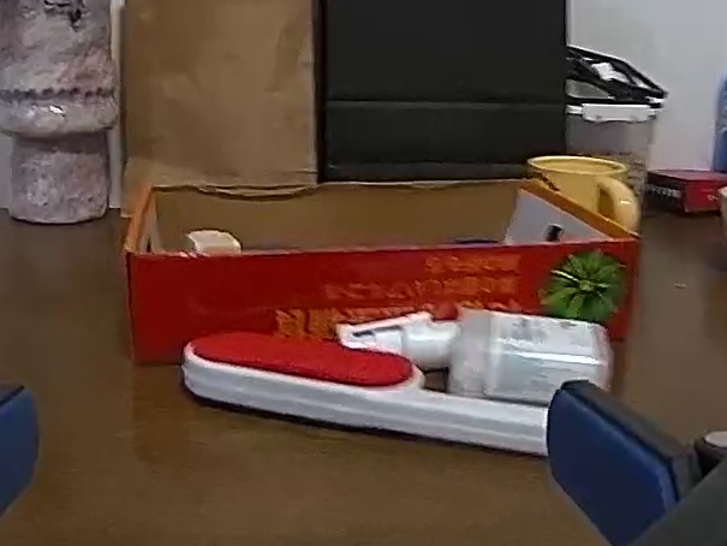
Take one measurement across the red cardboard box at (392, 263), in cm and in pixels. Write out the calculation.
True size ≈ 32.6 cm
Edge pixels: (127, 277), (637, 251)
Size in pixels = √((637 − 127)² + (277 − 251)²) = 511 px
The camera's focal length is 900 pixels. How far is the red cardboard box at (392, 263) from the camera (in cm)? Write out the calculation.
Distance from the camera = focal length × true size ÷ size in pixels = 900 × 32.6 ÷ 511 = 57.4 cm
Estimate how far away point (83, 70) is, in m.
0.895
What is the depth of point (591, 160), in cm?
86.6
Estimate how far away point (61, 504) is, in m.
0.369
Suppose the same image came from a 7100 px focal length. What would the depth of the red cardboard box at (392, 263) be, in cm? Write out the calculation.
Distance from the camera = focal length × true size ÷ size in pixels = 7100 × 32.6 ÷ 511 = 453.0 cm
